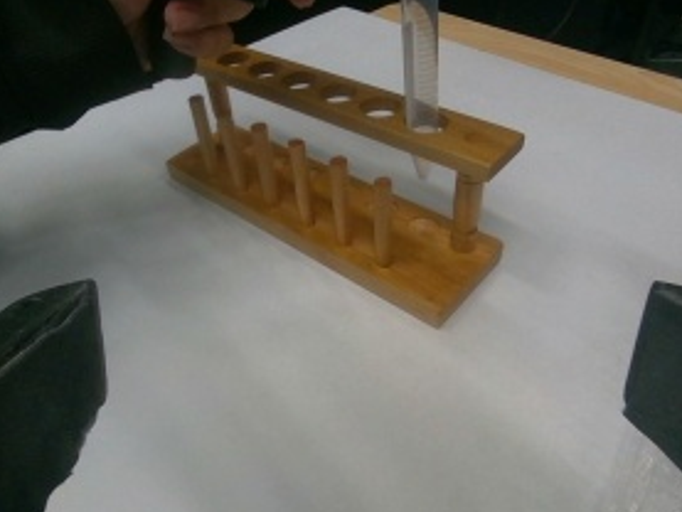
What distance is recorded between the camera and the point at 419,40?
0.248 metres

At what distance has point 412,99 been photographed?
0.879 ft

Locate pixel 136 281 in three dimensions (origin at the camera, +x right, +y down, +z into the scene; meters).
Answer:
(-0.128, 0.016, 0.328)

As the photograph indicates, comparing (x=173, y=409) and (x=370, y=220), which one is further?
(x=370, y=220)

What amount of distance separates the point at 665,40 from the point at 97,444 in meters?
2.115

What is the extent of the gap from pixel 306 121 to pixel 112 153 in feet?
0.546

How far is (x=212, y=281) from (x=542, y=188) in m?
0.229

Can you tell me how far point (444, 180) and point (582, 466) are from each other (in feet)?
0.695

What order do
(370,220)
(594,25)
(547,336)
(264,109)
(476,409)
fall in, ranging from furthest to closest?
(594,25) > (264,109) > (370,220) > (547,336) > (476,409)

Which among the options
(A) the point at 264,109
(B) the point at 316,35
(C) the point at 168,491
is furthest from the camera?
(B) the point at 316,35

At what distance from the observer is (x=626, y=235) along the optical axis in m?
0.335

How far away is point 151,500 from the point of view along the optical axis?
22.7 cm

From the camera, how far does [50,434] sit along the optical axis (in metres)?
0.068

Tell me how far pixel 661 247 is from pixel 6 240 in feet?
1.404

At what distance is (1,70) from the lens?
0.803 ft

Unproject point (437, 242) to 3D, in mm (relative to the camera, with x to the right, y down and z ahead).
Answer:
(55, -8, 316)

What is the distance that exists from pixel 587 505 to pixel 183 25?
27.5 centimetres

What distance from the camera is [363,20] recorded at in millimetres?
609

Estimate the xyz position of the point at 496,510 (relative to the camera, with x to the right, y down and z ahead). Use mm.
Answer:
(63, 105, 220)

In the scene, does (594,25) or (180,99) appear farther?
(594,25)

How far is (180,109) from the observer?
0.488 metres

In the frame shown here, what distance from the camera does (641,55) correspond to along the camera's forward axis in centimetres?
158.8

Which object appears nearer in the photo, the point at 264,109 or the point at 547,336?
the point at 547,336
